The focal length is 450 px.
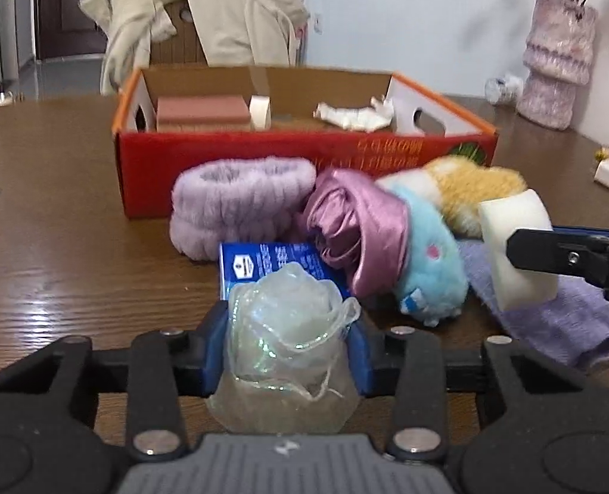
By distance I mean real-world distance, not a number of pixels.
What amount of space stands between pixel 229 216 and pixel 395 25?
122.9cm

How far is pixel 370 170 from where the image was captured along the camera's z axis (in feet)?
1.122

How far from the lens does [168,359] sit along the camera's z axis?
8.9 centimetres

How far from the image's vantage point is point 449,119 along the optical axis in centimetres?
42.8

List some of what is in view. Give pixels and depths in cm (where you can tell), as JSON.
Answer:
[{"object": "pink satin scrunchie", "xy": [360, 229], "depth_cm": 21.8}, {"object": "open red cardboard box", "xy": [152, 165], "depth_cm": 29.1}, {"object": "white sponge block", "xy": [526, 289], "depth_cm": 22.7}, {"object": "blue plush", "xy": [428, 265], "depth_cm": 22.8}, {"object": "lilac fluffy headband", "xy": [241, 199], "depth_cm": 26.3}, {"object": "blue packet", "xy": [258, 265]}]

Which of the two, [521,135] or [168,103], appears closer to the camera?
[168,103]

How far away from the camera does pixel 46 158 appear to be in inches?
15.01

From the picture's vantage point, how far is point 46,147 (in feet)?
1.324

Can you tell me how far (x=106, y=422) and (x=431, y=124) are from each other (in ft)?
1.382

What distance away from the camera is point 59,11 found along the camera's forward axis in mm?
3460

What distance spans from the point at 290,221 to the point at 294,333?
0.552 feet

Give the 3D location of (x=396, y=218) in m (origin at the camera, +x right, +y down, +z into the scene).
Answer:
(0.046, -0.014, 0.220)

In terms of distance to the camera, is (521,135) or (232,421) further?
(521,135)

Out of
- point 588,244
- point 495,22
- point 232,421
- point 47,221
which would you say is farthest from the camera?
point 495,22

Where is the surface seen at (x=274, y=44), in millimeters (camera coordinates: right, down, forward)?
(-74, -509, 1043)

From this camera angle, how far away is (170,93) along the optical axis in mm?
467

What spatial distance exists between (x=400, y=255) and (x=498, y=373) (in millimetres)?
140

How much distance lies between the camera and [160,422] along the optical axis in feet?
0.218
